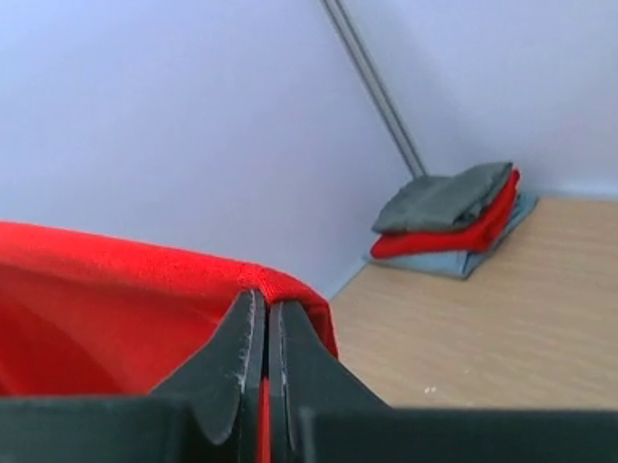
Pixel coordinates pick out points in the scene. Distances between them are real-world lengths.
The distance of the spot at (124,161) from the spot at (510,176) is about 657 millimeters.
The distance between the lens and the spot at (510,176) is 1106 millimeters.
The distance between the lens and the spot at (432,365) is 925 millimeters.
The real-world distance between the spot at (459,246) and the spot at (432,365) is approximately 218 millimeters.
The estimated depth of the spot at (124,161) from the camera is 1021 millimeters.
